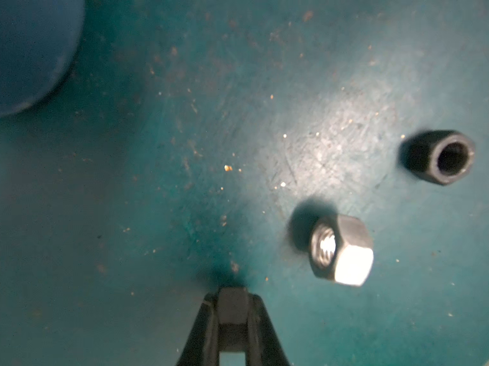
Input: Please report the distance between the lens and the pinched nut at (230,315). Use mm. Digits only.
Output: 78
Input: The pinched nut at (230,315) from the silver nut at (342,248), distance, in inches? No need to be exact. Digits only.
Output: 2
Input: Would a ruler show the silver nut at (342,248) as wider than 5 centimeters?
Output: No.
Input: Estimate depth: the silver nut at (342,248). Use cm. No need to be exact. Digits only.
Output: 7
